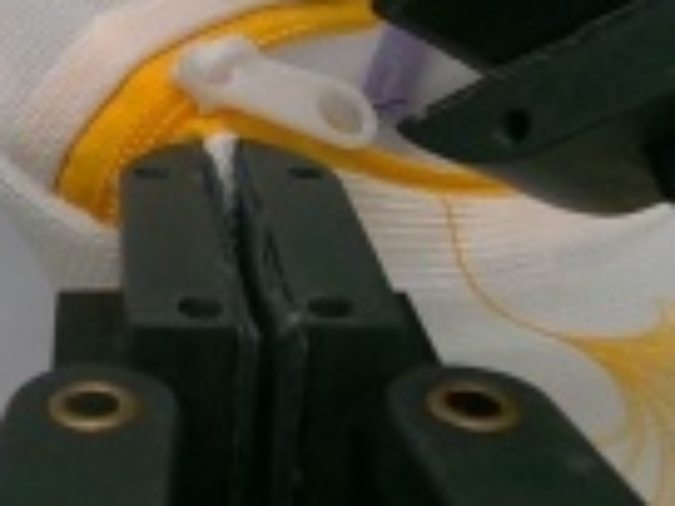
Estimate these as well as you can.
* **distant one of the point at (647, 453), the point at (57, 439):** point at (647, 453)
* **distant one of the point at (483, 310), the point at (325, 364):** point at (483, 310)
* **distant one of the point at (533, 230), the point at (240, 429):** point at (533, 230)
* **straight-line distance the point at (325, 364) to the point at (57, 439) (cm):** 2
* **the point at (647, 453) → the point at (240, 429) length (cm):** 11
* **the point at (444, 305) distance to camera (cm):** 17
